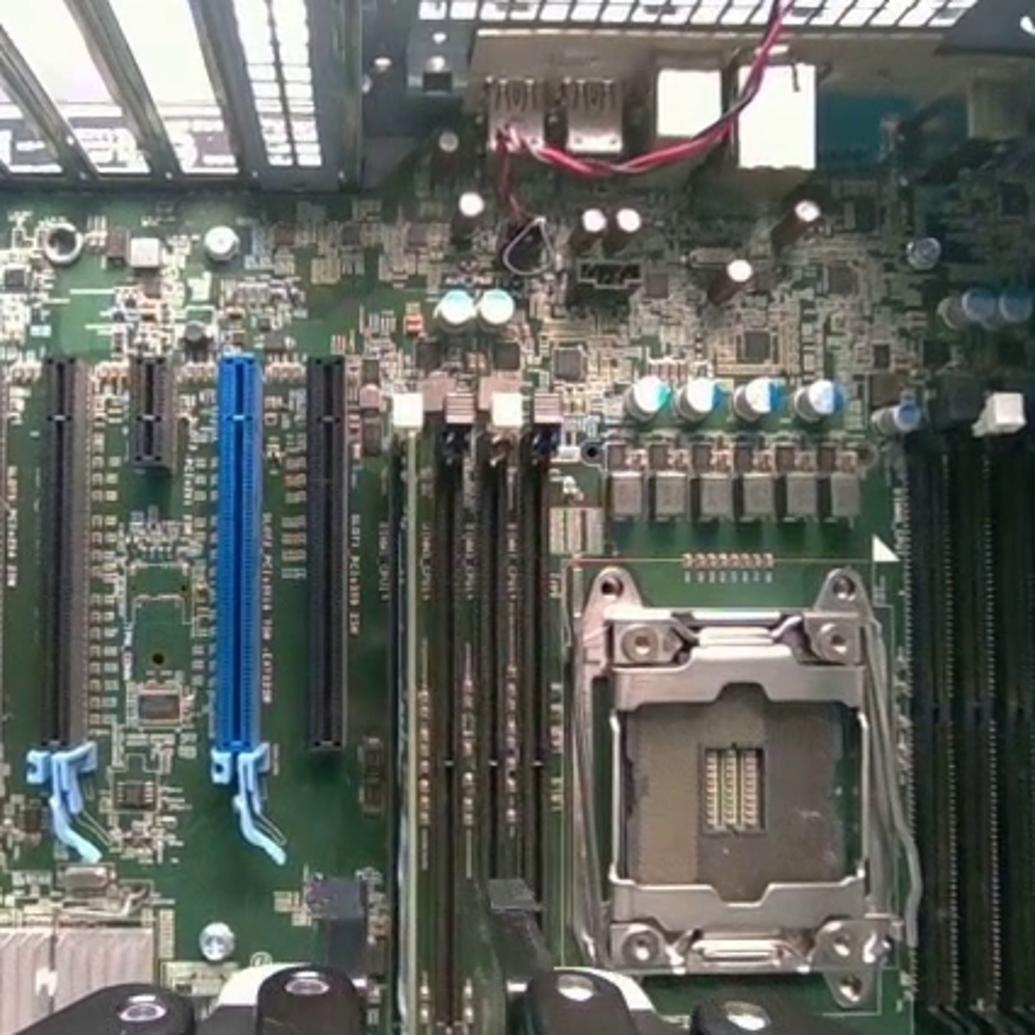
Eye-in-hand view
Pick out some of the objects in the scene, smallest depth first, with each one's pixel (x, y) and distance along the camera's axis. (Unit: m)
- blue expansion slot: [239, 754]; 0.216 m
- black expansion slot: [66, 380]; 0.220 m
- black expansion slot: [151, 414]; 0.221 m
- black expansion slot: [326, 377]; 0.222 m
- black memory slot: [975, 742]; 0.225 m
- black memory slot: [535, 628]; 0.227 m
- black expansion slot: [496, 596]; 0.227 m
- black memory slot: [926, 465]; 0.228 m

